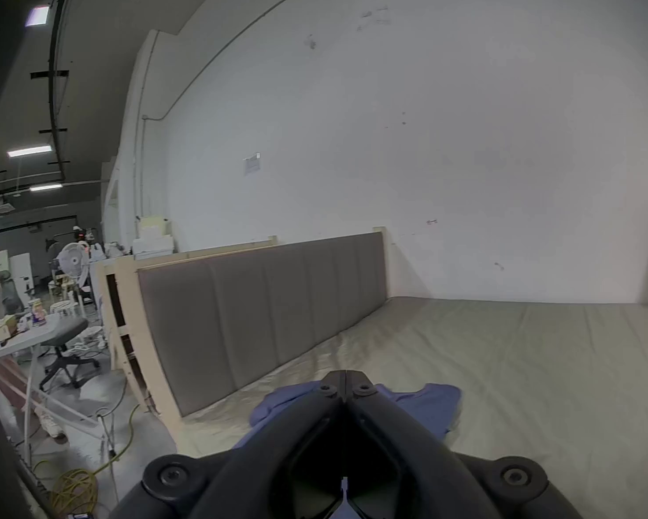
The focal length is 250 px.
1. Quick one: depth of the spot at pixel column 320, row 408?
7.6 cm
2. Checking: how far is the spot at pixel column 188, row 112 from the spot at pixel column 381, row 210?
315.2 cm
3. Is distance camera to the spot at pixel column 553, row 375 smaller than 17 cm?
nope
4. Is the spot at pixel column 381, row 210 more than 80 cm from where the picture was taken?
yep
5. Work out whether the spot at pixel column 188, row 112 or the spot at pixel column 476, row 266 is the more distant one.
the spot at pixel column 188, row 112
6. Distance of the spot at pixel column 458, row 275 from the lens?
110.2 cm
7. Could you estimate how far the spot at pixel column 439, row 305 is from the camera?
105.9 cm
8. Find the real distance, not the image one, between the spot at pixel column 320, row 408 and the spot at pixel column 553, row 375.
67.7 cm
